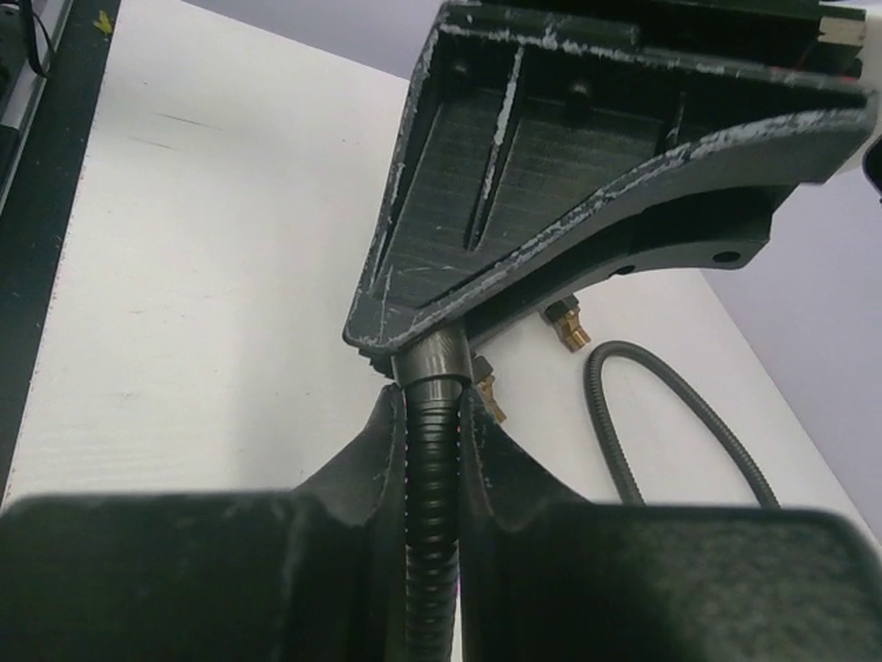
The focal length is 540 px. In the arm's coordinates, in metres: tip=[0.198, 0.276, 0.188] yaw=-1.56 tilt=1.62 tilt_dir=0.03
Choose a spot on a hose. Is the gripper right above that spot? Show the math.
Hose: pixel (598, 410)
Spot straight below the gripper: (438, 401)
Offset right in the picture ≈ 0.220 m
Offset up in the picture ≈ 0.166 m
Picture right, in the arm's axes = (cos(yaw), sin(yaw)) = (cos(-1.56), sin(-1.56)) = (0.011, -1.000)
Picture up, in the arm's axes = (-sin(yaw), cos(yaw)) = (1.000, 0.011)
Move = offset right * picture right + offset up * picture up = 0.220 * (0.011, -1.000) + 0.166 * (1.000, 0.011) = (0.168, -0.218) m
New position = tip + move = (0.198, 0.276) + (0.168, -0.218) = (0.366, 0.058) m
Length of the move = sqrt(0.168^2 + (-0.218)^2) = 0.275 m
Lined up (within 0.02 m)? 0.275 >= 0.02, so no
